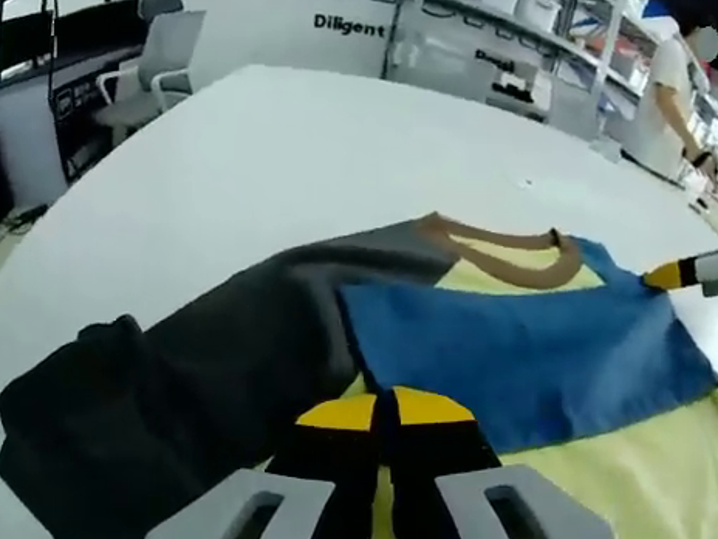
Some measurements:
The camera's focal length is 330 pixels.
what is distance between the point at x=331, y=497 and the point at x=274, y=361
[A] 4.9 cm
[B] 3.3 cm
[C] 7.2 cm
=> [C]
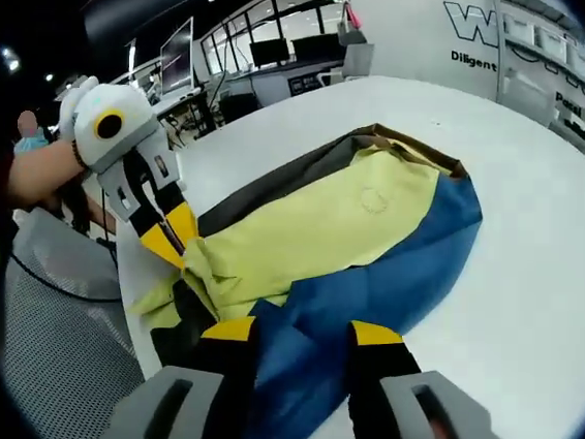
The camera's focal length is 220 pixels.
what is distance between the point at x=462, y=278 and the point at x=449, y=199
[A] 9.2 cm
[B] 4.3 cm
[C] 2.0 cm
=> [A]
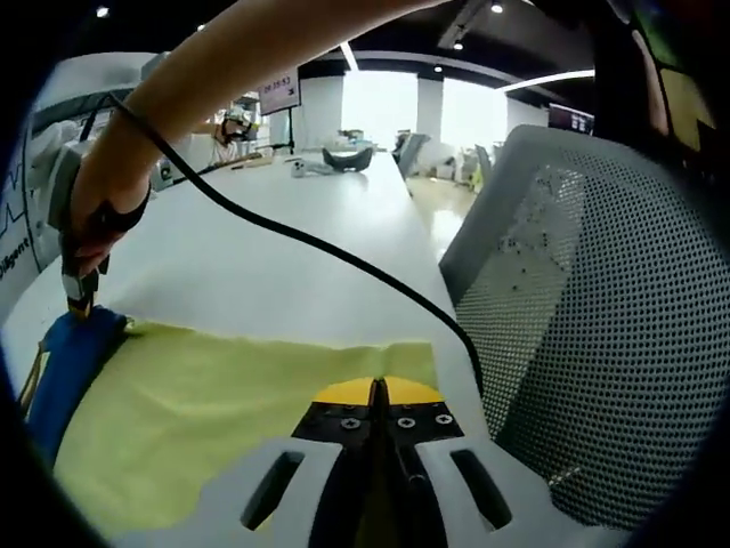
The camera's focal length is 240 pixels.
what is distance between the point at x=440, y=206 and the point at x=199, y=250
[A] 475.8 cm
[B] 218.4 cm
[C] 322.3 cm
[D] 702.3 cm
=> [C]
